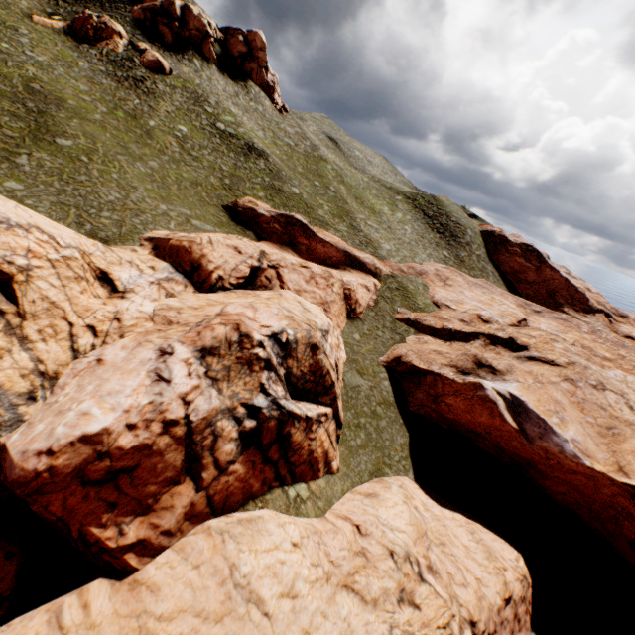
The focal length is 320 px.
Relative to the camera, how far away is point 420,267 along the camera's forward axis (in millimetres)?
41875

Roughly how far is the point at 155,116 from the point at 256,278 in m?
26.1

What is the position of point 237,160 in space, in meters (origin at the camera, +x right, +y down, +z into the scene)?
(-9.80, -19.29, 38.94)

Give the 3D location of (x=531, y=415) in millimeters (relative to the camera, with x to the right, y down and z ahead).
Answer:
(14500, 6628, 21531)

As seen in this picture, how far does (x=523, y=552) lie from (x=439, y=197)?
59.7 meters

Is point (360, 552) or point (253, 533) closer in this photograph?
point (253, 533)

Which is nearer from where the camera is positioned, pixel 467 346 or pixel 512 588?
pixel 512 588

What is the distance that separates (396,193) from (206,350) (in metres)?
56.2

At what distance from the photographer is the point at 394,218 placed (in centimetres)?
5181

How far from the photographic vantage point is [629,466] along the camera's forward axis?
20562 mm

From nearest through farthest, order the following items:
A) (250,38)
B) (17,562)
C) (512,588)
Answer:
(17,562)
(512,588)
(250,38)

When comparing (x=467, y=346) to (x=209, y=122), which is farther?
(x=209, y=122)

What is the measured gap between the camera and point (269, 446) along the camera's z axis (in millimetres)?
14758

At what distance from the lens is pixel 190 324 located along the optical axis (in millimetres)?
17141

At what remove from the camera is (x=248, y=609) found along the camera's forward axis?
10953 mm

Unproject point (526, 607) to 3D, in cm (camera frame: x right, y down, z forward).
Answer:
(1128, 1567, 1714)

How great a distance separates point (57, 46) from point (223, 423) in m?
48.3

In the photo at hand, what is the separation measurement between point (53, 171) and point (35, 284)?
15195 millimetres

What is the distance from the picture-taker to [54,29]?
37.6 m

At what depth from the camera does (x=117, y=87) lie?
3575cm

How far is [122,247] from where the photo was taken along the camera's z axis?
70.8 feet

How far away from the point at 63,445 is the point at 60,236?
10508 millimetres

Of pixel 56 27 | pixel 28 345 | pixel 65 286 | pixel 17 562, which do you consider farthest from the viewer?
pixel 56 27
